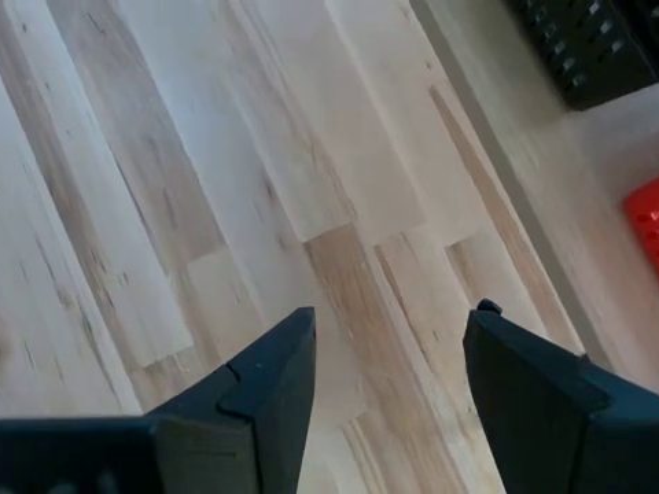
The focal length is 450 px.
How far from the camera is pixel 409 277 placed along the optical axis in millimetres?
311

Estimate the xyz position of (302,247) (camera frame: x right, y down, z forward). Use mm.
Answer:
(-18, 0, 305)

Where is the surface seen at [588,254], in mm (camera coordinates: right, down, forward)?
(100, 3, 166)

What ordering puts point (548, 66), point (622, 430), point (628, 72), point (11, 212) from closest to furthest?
point (622, 430), point (628, 72), point (548, 66), point (11, 212)

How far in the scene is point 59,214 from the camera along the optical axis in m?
0.289

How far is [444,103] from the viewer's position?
334 mm

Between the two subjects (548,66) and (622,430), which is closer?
(622,430)

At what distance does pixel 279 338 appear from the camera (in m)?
0.085

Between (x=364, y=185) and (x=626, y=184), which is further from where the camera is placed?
(x=364, y=185)

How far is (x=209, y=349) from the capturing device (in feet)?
0.946

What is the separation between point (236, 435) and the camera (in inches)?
2.02

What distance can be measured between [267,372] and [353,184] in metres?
0.255

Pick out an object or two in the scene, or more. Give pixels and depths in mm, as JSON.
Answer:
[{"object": "tabletop", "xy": [110, 206], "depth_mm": 293}]

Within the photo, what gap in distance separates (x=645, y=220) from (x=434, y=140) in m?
0.185

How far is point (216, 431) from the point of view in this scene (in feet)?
0.148

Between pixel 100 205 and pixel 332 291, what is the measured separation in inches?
6.34

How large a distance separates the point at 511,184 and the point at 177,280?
0.213m

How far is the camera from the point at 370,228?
1.026 ft
